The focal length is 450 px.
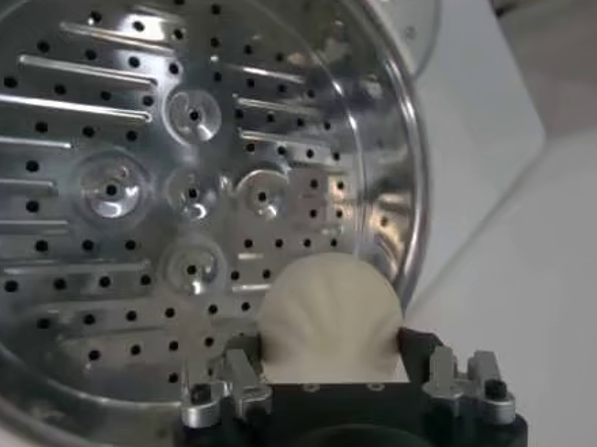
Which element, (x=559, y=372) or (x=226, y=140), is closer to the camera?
(x=226, y=140)

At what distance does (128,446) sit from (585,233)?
1.831ft

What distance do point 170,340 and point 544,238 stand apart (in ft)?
1.636

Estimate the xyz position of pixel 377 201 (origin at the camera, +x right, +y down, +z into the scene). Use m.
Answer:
(0.063, -0.017, 0.359)

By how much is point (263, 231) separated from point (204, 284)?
57 millimetres

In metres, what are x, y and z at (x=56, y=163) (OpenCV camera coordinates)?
(-0.141, -0.035, 0.266)

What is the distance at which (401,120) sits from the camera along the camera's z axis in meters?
0.317

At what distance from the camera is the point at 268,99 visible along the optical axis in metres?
0.332

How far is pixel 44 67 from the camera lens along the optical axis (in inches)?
10.36

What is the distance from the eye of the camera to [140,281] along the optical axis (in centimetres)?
29.1

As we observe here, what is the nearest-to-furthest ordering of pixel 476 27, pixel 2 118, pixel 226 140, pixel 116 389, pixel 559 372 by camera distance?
pixel 2 118 < pixel 116 389 < pixel 226 140 < pixel 559 372 < pixel 476 27

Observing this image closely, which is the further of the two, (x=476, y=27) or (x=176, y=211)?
(x=476, y=27)

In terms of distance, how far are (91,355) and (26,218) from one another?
0.299 feet

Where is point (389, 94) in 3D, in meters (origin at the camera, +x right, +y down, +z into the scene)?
(0.064, -0.090, 0.314)

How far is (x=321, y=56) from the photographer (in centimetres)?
33.9

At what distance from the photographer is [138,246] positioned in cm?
28.9

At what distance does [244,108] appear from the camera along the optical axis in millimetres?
322

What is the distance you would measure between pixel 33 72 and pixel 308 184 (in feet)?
0.619

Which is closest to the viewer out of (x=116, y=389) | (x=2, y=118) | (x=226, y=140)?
(x=2, y=118)

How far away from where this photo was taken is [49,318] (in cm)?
26.5

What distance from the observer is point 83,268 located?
0.274 metres

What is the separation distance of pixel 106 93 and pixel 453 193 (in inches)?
19.13
